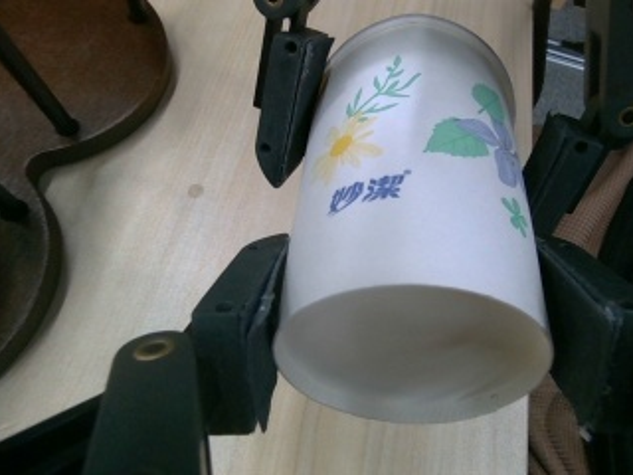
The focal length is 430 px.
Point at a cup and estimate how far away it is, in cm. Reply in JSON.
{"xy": [414, 343], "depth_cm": 7.2}
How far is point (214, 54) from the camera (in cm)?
20.7
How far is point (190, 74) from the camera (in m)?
0.20
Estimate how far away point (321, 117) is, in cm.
10.1
